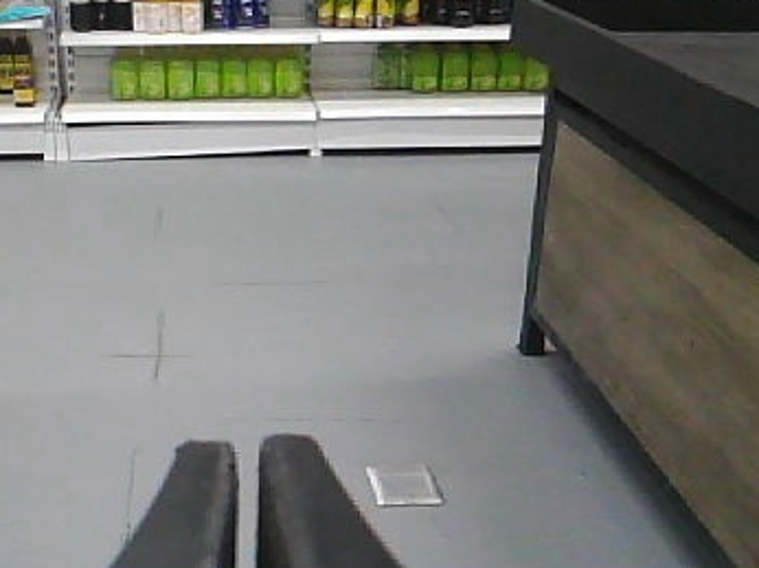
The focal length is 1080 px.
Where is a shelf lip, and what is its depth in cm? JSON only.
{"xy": [77, 112], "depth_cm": 376.1}
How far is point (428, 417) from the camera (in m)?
2.074
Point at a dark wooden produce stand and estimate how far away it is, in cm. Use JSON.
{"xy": [735, 262], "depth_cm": 141.1}
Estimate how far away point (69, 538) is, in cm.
172.6
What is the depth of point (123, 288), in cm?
269.3
